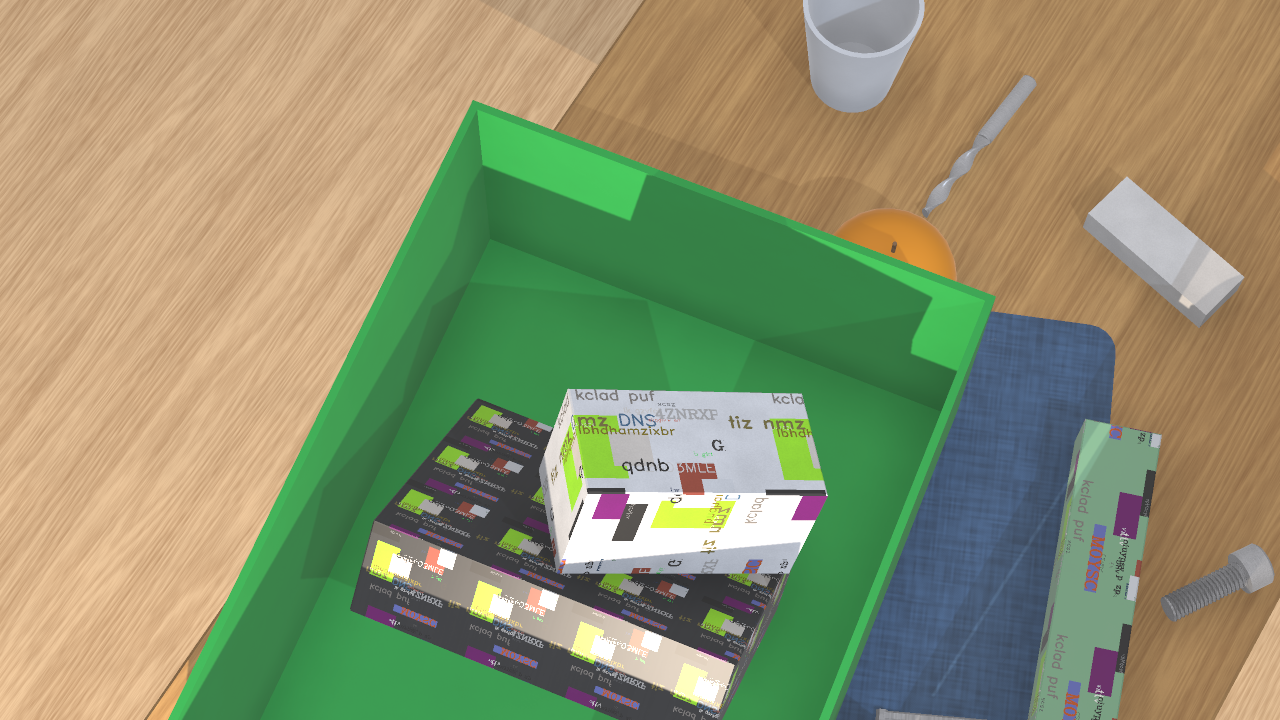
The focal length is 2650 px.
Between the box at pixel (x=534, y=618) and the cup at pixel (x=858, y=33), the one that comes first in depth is the box.
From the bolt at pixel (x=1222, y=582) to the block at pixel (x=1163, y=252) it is 0.20 meters.
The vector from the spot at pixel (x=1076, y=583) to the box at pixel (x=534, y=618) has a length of 0.32 meters.
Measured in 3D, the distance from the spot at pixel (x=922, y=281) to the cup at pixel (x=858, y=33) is 0.28 meters.
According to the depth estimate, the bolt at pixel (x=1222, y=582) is 1.49 meters from the camera.
